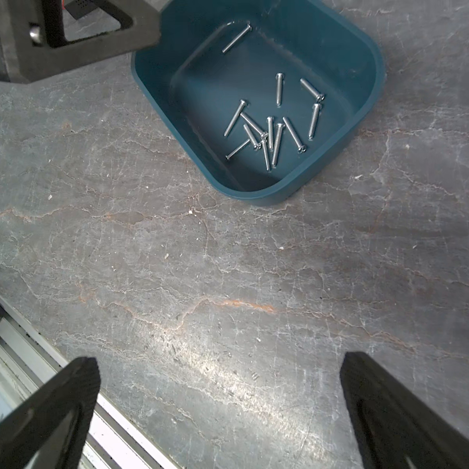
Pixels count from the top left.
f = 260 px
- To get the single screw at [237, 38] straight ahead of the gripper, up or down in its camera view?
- Up.
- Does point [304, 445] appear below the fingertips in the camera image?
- Yes.
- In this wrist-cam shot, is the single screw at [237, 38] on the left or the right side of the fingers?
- Right.
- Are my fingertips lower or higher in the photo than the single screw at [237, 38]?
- Lower.
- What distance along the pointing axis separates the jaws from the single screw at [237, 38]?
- 32.7 cm.
